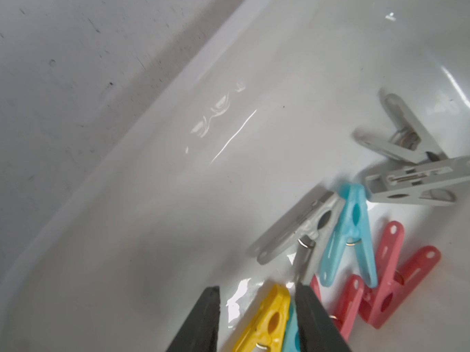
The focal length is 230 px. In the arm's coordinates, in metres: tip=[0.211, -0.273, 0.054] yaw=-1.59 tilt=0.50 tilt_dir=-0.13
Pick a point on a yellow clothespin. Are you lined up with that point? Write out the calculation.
Yellow clothespin: at (264, 331)
Spot straight below the gripper: (236, 249)
Error right in the image ≈ 0.015 m
Error up in the image ≈ -0.042 m
Image right, in the arm's axes = (cos(yaw), sin(yaw)) = (cos(-1.59), sin(-1.59)) = (-0.019, -1.000)
Image up, in the arm's axes = (-sin(yaw), cos(yaw)) = (1.000, -0.019)
Move = error right × image right + error up × image up = 0.015 × (-0.019, -1.000) + (-0.042) × (1.000, -0.019) = (-0.042, -0.014) m
Target = tip + move = (0.211, -0.273) + (-0.042, -0.014) = (0.169, -0.287) m
Distance to move = √((-0.042)² + (-0.014)²) = 0.044 m
Lined up (within 0.02 m)? 0.044 ≥ 0.02, so no
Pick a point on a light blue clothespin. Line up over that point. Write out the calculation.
Light blue clothespin: at (351, 234)
Spot straight below the gripper: (236, 249)
Error right in the image ≈ 0.065 m
Error up in the image ≈ 0.009 m
Image right, in the arm's axes = (cos(yaw), sin(yaw)) = (cos(-1.59), sin(-1.59)) = (-0.019, -1.000)
Image up, in the arm's axes = (-sin(yaw), cos(yaw)) = (1.000, -0.019)
Move = error right × image right + error up × image up = 0.065 × (-0.019, -1.000) + 0.009 × (1.000, -0.019) = (0.008, -0.065) m
Target = tip + move = (0.211, -0.273) + (0.008, -0.065) = (0.219, -0.338) m
Distance to move = √(0.008² + (-0.065)²) = 0.065 m
Lined up before moving (within 0.02 m)? 0.065 ≥ 0.02, so no
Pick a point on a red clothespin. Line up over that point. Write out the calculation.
Red clothespin: at (399, 281)
Spot straight below the gripper: (236, 249)
Error right in the image ≈ 0.097 m
Error up in the image ≈ -0.019 m
Image right, in the arm's axes = (cos(yaw), sin(yaw)) = (cos(-1.59), sin(-1.59)) = (-0.019, -1.000)
Image up, in the arm's axes = (-sin(yaw), cos(yaw)) = (1.000, -0.019)
Move = error right × image right + error up × image up = 0.097 × (-0.019, -1.000) + (-0.019) × (1.000, -0.019) = (-0.021, -0.097) m
Target = tip + move = (0.211, -0.273) + (-0.021, -0.097) = (0.190, -0.370) m
Distance to move = √((-0.021)² + (-0.097)²) = 0.099 m
Lined up before moving (within 0.02 m)? 0.099 ≥ 0.02, so no
